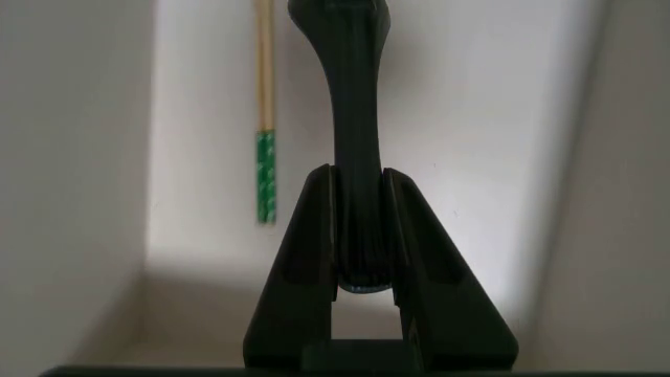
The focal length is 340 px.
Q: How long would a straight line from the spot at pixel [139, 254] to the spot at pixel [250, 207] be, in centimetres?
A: ~9.5 centimetres
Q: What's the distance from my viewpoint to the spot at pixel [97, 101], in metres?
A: ~0.192 metres
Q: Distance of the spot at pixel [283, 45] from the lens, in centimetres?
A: ~22.1 centimetres
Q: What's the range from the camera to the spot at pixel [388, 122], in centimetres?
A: ~22.2 centimetres
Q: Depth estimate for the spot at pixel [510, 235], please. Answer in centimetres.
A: ~22.5 centimetres
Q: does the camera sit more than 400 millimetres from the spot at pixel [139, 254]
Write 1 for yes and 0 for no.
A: 0
